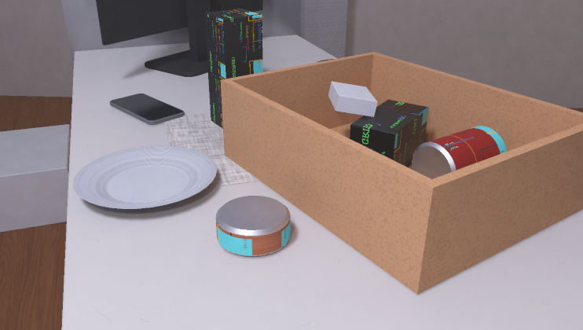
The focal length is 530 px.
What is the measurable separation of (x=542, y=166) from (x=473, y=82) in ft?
0.734

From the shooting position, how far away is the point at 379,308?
1.669 ft

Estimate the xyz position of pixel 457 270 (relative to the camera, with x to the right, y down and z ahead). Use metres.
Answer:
(0.173, 0.110, 0.554)

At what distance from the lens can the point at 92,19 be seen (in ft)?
4.609

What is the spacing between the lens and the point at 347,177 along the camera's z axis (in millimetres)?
573

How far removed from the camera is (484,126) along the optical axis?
759 millimetres

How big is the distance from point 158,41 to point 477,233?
1.174 m

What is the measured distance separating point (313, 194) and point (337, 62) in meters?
0.312

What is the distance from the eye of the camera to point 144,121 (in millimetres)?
940

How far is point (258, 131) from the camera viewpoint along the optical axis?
2.338 feet

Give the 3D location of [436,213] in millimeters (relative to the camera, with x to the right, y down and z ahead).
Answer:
(134, 45, 492)

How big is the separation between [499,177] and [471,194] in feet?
0.138

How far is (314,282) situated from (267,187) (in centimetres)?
21.4

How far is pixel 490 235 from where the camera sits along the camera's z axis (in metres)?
0.567

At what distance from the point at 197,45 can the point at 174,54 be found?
4.63 inches

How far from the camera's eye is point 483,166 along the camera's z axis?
513mm

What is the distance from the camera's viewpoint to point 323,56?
1.379 m

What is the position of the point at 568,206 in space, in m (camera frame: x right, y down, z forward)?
(0.337, 0.050, 0.653)
